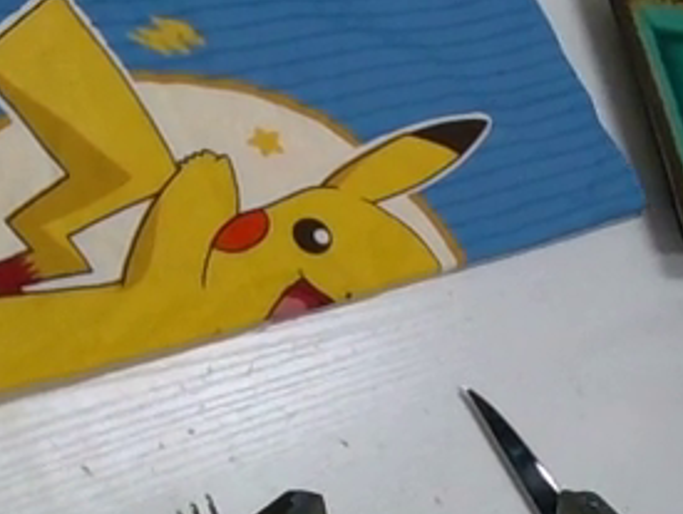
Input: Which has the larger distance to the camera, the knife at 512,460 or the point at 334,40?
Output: the point at 334,40
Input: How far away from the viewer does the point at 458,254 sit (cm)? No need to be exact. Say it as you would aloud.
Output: forty-nine centimetres
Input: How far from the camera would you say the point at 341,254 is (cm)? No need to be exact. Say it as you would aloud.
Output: forty-six centimetres
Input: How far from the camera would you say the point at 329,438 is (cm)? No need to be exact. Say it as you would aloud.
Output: forty-two centimetres
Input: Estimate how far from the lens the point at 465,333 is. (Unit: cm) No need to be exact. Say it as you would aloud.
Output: forty-seven centimetres
